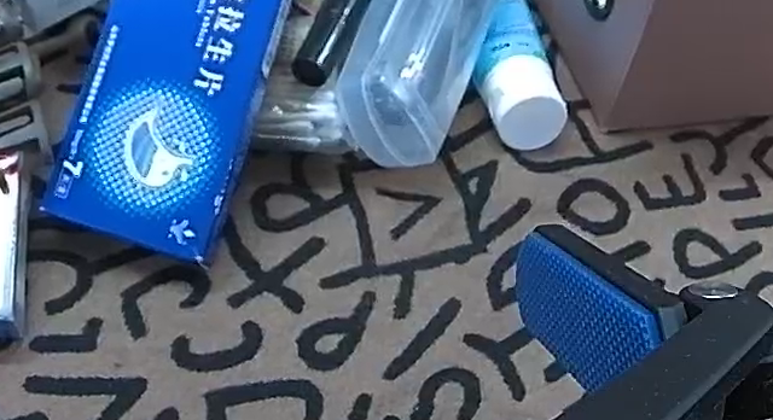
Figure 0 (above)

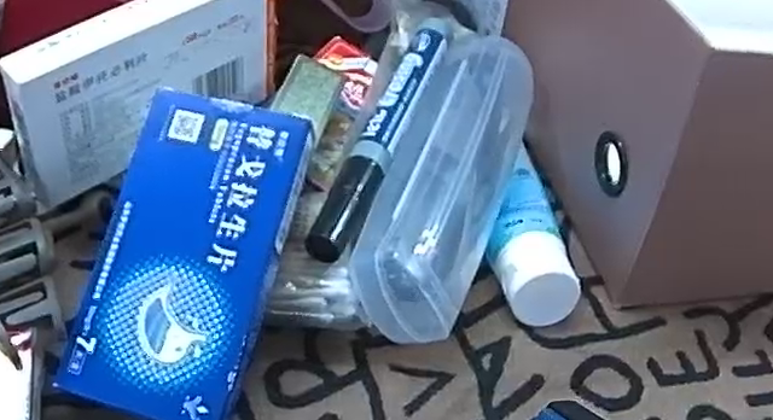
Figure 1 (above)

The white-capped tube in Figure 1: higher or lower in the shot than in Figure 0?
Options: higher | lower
lower
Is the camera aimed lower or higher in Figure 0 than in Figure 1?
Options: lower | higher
lower
